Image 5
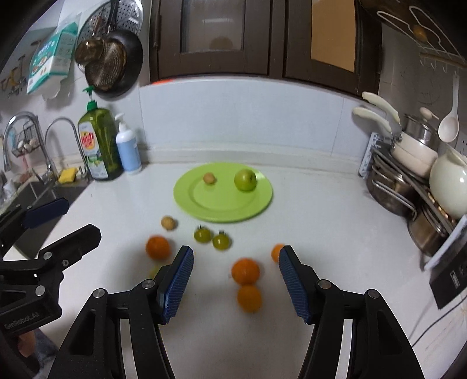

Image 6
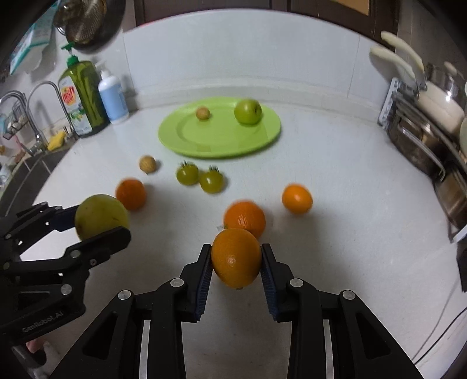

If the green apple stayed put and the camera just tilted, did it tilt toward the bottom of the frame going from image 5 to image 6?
yes
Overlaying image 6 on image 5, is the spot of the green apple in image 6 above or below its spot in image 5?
above
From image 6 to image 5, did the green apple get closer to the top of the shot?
no
